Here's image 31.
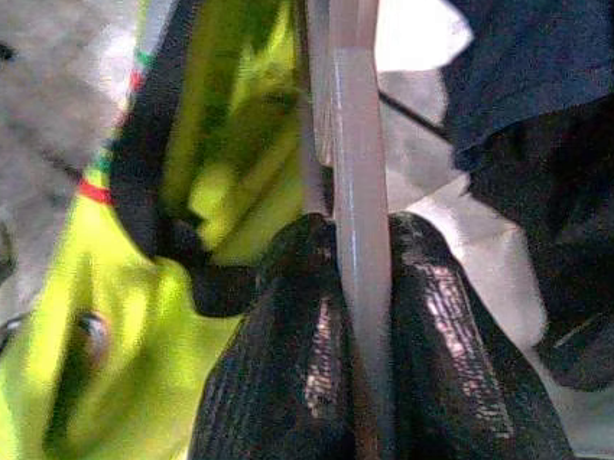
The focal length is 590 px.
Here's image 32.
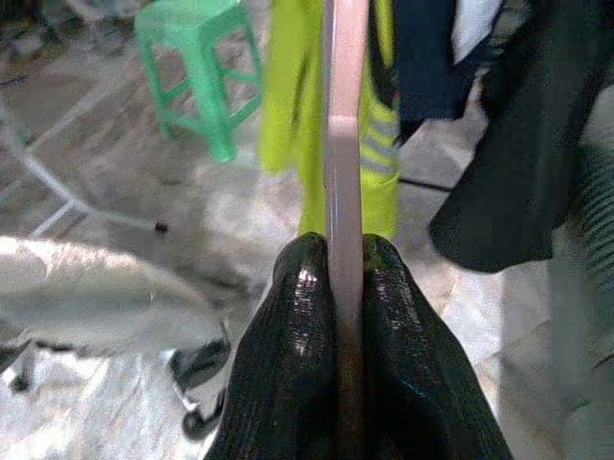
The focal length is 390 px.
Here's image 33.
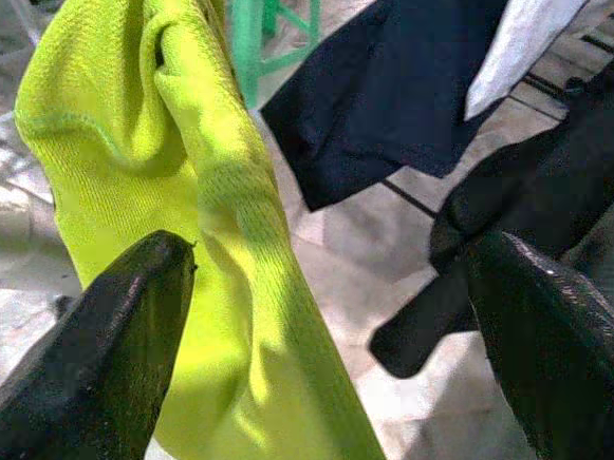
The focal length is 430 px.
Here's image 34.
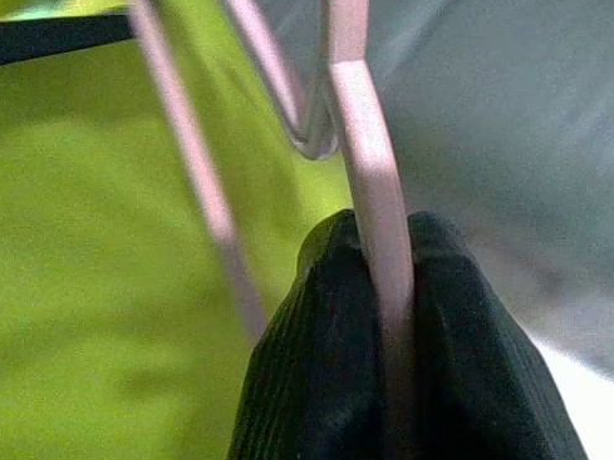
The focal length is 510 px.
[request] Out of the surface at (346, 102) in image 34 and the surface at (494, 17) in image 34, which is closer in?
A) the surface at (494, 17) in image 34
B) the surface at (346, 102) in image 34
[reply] B
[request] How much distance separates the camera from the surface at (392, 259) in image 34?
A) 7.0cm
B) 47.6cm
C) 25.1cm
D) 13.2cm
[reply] A
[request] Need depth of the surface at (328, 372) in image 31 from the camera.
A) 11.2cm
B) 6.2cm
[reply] B
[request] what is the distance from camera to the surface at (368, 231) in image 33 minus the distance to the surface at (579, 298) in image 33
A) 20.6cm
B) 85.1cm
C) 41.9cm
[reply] B
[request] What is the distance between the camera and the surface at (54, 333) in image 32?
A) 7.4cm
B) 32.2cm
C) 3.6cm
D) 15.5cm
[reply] B
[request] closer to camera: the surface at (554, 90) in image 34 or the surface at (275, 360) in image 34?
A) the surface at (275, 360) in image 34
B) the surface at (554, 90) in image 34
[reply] A
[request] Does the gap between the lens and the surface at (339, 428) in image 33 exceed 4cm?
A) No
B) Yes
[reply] B
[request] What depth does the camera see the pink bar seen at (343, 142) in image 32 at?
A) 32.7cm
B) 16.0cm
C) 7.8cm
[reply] C
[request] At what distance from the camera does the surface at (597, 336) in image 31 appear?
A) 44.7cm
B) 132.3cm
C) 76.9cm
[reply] A
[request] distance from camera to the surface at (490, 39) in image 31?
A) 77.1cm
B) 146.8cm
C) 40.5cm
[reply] C
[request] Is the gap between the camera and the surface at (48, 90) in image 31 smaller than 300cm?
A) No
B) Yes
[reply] B
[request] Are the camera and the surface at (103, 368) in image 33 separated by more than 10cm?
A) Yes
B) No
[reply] B
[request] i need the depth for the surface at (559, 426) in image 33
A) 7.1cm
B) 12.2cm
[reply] A
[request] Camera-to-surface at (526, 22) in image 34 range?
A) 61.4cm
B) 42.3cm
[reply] B
